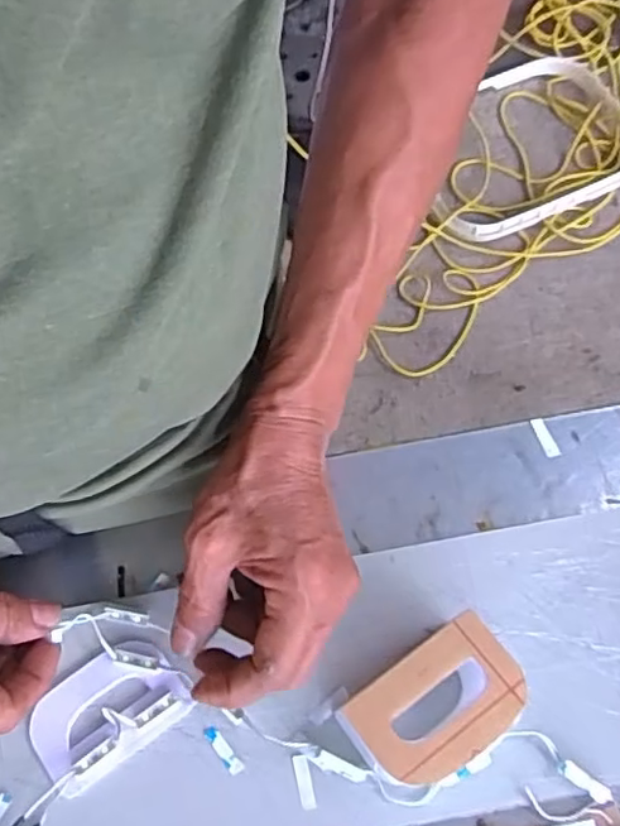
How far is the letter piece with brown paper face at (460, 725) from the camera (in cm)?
37.2
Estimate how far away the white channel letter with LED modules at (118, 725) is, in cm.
39.5
